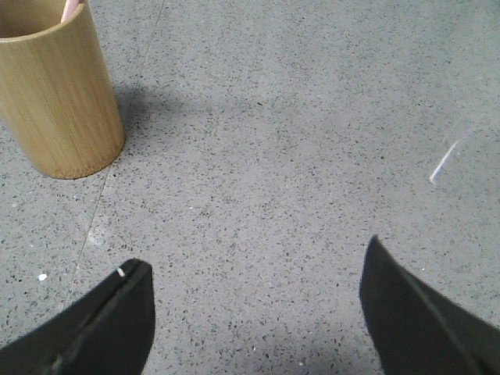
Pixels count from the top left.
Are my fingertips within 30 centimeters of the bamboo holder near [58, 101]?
yes
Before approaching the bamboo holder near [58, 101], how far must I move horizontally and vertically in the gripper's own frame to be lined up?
left by 12.7 centimeters, up by 2.9 centimeters
